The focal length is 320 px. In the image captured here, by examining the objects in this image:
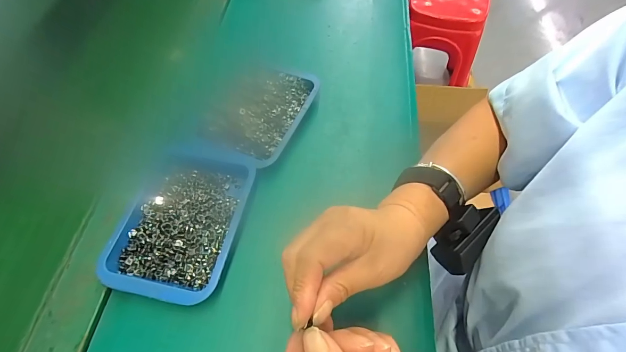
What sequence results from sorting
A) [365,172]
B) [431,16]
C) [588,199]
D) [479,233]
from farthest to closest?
1. [431,16]
2. [365,172]
3. [479,233]
4. [588,199]

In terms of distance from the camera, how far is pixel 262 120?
377mm

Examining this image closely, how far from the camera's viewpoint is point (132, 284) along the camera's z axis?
291mm

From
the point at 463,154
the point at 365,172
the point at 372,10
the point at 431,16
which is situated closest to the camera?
the point at 463,154

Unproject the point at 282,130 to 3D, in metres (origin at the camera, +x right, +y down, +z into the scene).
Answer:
(-0.035, -0.053, 0.378)

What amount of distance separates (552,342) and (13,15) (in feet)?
3.329

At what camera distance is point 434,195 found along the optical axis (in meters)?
0.276

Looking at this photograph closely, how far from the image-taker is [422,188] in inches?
11.14

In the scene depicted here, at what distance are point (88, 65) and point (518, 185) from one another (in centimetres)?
89.7

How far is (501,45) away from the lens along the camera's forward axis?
164.2cm

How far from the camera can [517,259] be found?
0.782ft

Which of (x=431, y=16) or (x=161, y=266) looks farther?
(x=431, y=16)

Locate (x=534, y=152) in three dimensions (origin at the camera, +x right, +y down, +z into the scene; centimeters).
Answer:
(18.3, -2.0, 26.6)

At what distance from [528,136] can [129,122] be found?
2.846 ft

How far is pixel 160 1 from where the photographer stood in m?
0.680

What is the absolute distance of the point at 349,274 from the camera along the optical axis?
8.50 inches

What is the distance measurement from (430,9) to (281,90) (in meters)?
0.949

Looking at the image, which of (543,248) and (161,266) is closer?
(543,248)

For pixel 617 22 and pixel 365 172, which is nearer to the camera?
pixel 617 22

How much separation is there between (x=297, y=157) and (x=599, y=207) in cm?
26.3

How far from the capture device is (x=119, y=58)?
2.496 feet

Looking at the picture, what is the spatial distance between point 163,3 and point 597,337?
82.6 centimetres

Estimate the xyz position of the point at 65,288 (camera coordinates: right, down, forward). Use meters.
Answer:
(-0.234, 0.107, 0.304)
